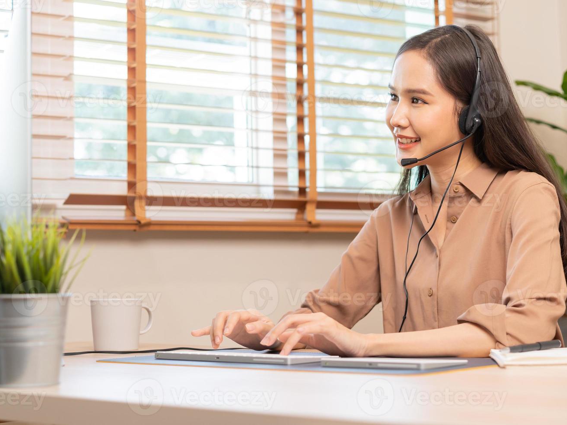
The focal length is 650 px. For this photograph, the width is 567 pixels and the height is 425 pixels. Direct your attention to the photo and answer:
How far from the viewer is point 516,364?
2.93 feet

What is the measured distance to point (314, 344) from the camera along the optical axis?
113 cm

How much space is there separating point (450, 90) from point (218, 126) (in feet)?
3.28

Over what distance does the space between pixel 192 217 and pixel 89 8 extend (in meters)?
0.75

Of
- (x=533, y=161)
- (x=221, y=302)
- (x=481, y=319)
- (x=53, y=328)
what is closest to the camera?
(x=53, y=328)

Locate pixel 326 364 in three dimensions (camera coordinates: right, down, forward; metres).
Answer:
(0.06, 0.21, 0.88)

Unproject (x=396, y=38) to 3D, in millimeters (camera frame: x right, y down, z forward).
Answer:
(459, -706, 2630)

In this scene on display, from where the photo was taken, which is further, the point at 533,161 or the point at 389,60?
the point at 389,60

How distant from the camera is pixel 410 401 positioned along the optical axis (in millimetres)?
576

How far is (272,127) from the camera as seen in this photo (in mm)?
2333

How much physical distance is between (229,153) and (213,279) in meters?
0.44

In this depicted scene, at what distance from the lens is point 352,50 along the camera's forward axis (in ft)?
8.23

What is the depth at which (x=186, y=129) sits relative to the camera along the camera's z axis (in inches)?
87.2

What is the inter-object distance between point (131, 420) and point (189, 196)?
5.20ft

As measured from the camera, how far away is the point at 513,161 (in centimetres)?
146

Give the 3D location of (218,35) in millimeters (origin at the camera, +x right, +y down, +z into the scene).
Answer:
(-228, -624, 2295)

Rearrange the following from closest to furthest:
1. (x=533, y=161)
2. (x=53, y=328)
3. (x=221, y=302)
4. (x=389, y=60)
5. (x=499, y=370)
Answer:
(x=53, y=328), (x=499, y=370), (x=533, y=161), (x=221, y=302), (x=389, y=60)

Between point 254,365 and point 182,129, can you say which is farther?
point 182,129

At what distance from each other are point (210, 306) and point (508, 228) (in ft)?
3.69

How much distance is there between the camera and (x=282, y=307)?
233cm

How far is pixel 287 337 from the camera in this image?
3.63 ft

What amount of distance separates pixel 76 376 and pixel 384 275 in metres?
0.93

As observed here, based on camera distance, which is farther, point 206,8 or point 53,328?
point 206,8
